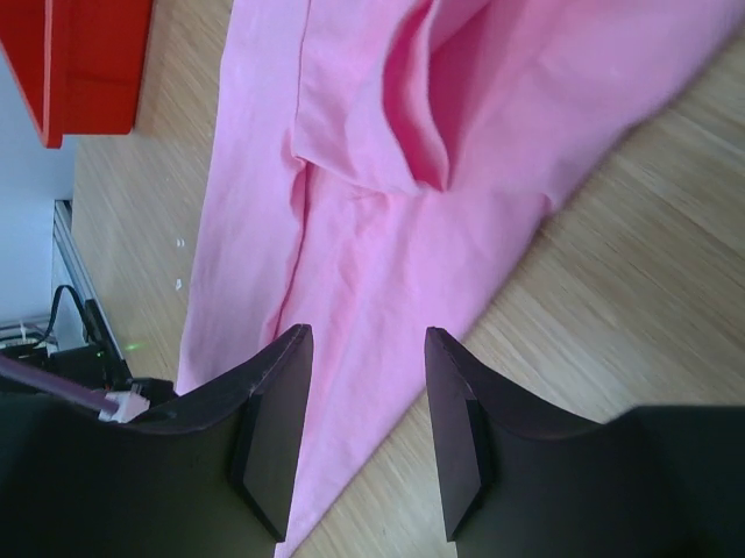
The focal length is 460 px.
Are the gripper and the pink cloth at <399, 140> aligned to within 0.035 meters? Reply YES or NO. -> YES.
